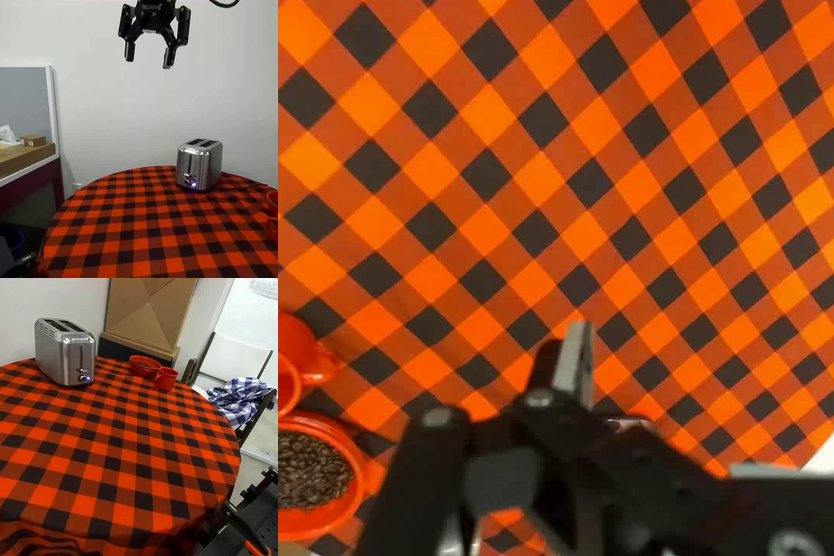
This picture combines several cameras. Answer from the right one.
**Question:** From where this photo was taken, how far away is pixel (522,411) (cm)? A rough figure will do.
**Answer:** Estimated at 11 cm.

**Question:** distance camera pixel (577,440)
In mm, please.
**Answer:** About 105 mm from the camera.

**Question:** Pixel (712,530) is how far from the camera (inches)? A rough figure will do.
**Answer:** The camera is 3 in from pixel (712,530).

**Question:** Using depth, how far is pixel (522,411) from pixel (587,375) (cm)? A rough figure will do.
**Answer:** Around 3 cm.

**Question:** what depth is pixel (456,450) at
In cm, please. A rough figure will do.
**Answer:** I'd estimate 10 cm.

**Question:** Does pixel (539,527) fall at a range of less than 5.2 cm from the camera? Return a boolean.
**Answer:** False

